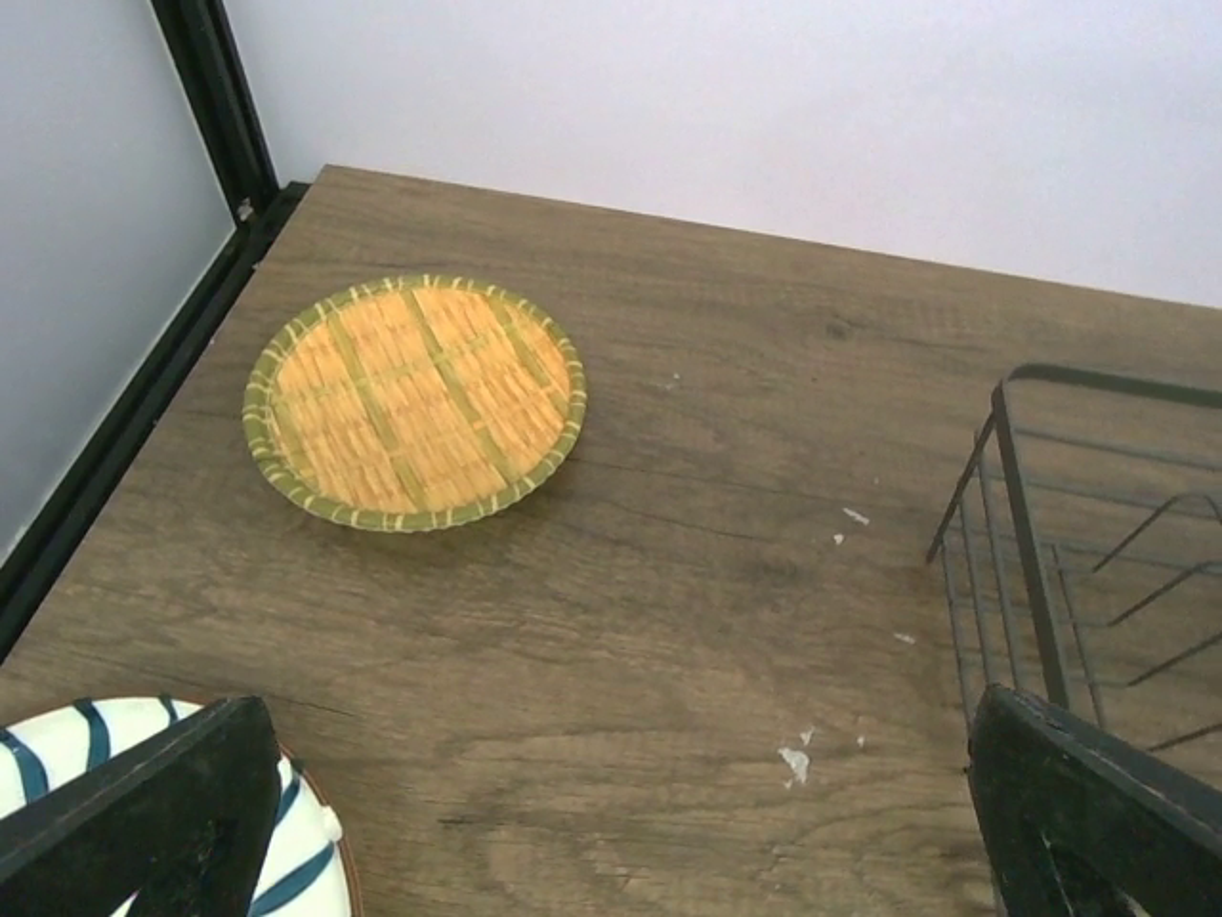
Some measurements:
In reality, the orange-yellow plate at (415, 402) is 0.177 m wide.
Of the orange-yellow plate at (415, 402) and the black frame post at (210, 115), the lower depth value goes to the orange-yellow plate.
